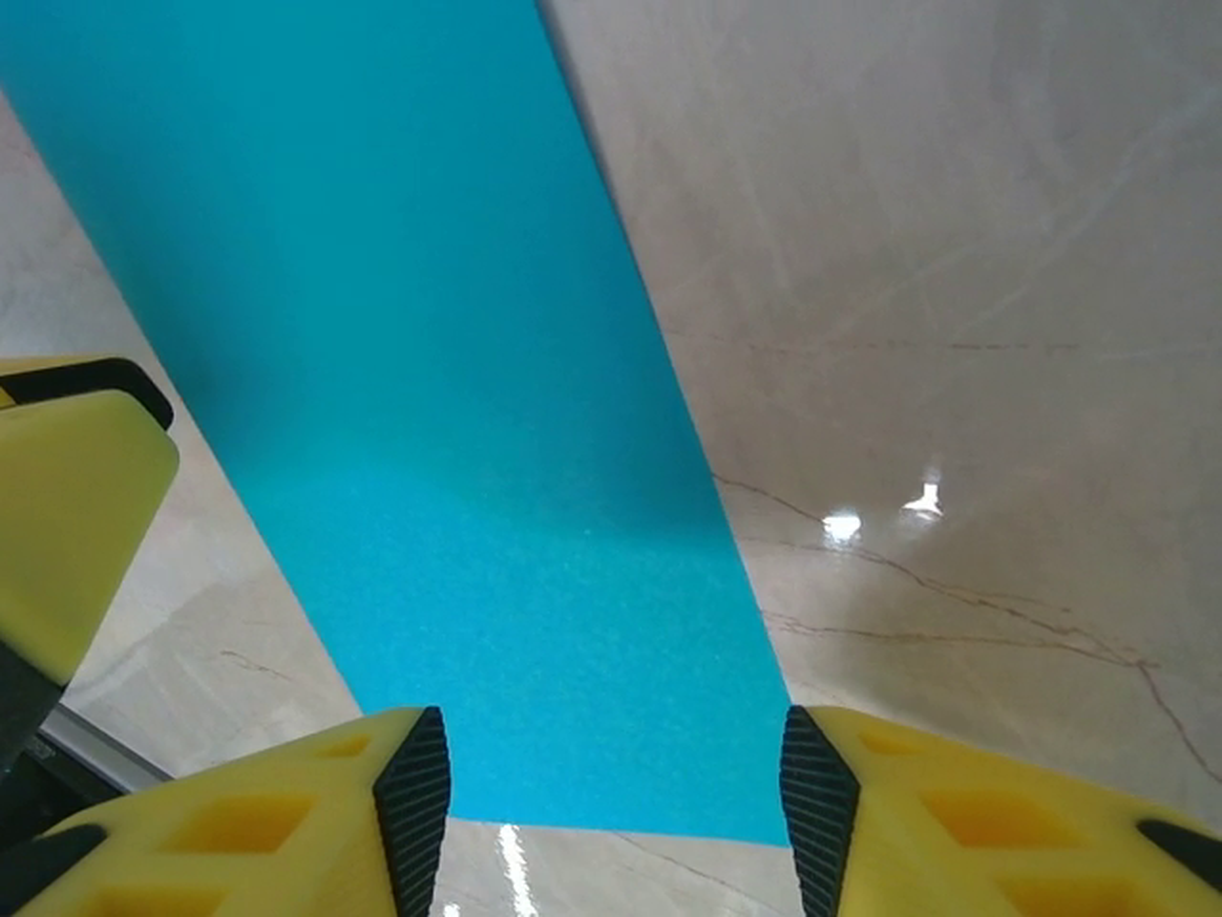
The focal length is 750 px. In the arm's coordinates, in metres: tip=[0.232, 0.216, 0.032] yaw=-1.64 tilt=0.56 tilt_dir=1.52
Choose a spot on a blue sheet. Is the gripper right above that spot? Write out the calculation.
Blue sheet: pixel (346, 209)
Going straight down, the gripper lands at: (697, 637)
Error right in the image ≈ -0.058 m
Error up in the image ≈ 0.057 m
Image right, in the arm's axes = (cos(yaw), sin(yaw)) = (cos(-1.64), sin(-1.64)) = (-0.069, -0.998)
Image up, in the arm's axes = (-sin(yaw), cos(yaw)) = (0.998, -0.069)
Move = error right × image right + error up × image up = -0.058 × (-0.069, -0.998) + 0.057 × (0.998, -0.069) = (0.061, 0.054) m
Target = tip + move = (0.232, 0.216) + (0.061, 0.054) = (0.293, 0.270) m
Length of the move = √(0.061² + 0.054²) = 0.081 m
Lined up (within 0.02 m)? 0.081 ≥ 0.02, so no
